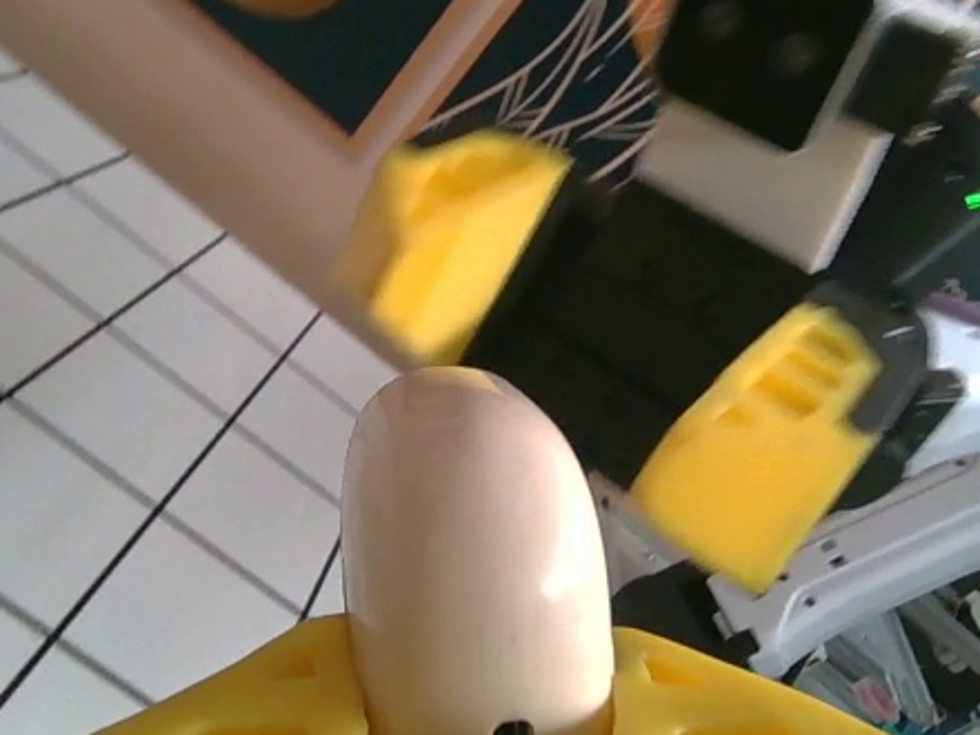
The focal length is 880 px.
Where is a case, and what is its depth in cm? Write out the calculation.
Location: (474, 576)
Endpoints: (352, 639), (609, 619)
Size in the image = √((609 - 352)² + (639 - 619)²) = 258 px
True size ≈ 2.2 cm
Distance from the camera = focal length × true size / size in the image = 880 × 2.2 / 258 = 7.5 cm
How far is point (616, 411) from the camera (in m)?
0.214
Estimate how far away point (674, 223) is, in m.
0.206
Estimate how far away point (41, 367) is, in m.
0.494
